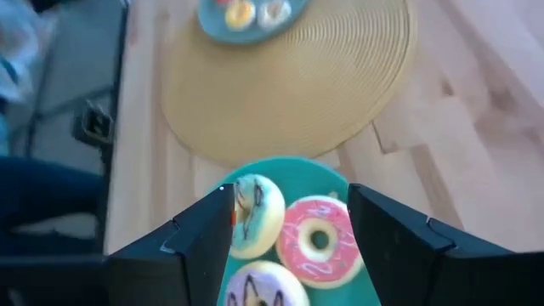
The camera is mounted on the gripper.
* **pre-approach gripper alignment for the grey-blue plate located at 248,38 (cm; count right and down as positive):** -4, -7
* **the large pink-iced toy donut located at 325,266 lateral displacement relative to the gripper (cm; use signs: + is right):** 4
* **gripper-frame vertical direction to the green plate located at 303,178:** down
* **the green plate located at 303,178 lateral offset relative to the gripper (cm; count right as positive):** 2
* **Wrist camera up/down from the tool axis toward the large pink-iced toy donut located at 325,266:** down
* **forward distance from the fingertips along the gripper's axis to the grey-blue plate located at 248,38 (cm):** 32
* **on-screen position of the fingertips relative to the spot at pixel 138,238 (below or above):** above
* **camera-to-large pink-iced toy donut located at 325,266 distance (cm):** 24
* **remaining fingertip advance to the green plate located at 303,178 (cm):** 17
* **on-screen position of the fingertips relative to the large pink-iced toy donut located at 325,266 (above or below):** above
